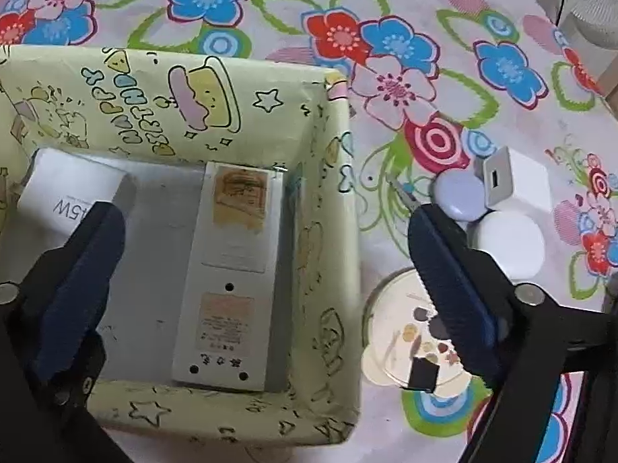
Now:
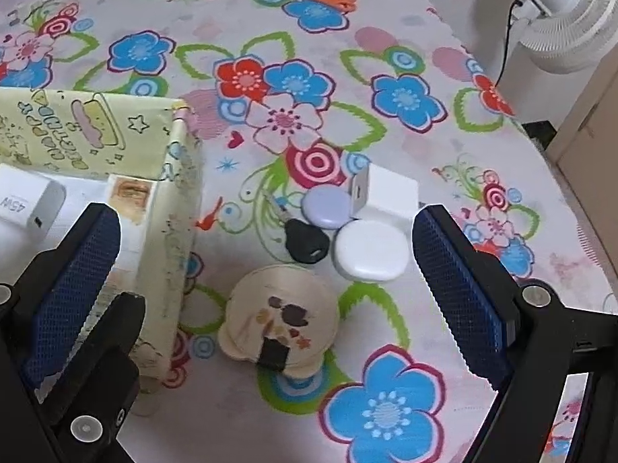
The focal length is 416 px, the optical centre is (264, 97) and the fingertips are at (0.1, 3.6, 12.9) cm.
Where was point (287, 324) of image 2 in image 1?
[435, 339]
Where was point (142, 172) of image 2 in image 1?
[253, 160]
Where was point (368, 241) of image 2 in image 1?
[510, 235]
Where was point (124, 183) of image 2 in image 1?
[229, 175]
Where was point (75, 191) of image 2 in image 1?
[151, 184]
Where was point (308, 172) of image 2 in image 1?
[431, 153]
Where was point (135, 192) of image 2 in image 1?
[247, 188]
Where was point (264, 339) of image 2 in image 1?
[412, 359]
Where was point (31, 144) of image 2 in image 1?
[94, 124]
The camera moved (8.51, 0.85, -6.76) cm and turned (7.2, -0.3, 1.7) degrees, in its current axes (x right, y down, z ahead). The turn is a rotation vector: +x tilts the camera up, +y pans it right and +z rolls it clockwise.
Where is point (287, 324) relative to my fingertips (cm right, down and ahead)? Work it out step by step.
Same point in image 1: (435, 339)
Lens distortion: too large to triangulate
Depth by eye ~ 23.7 cm
Right of the camera ~ 1.5 cm
Down from the camera ~ 14.5 cm
Offset = (right, down, depth) - fingertips = (1.5, 14.5, 23.7) - (0.1, 3.6, 12.9) = (1.4, 10.9, 10.8) cm
Between the fingers? no
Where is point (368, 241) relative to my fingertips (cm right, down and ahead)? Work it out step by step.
Same point in image 1: (510, 235)
Lens distortion: too large to triangulate
Depth by eye ~ 27.3 cm
Right of the camera ~ 7.3 cm
Down from the camera ~ 10.1 cm
Offset = (right, down, depth) - fingertips = (7.3, 10.1, 27.3) - (0.1, 3.6, 12.9) = (7.2, 6.5, 14.4) cm
Between the fingers? no
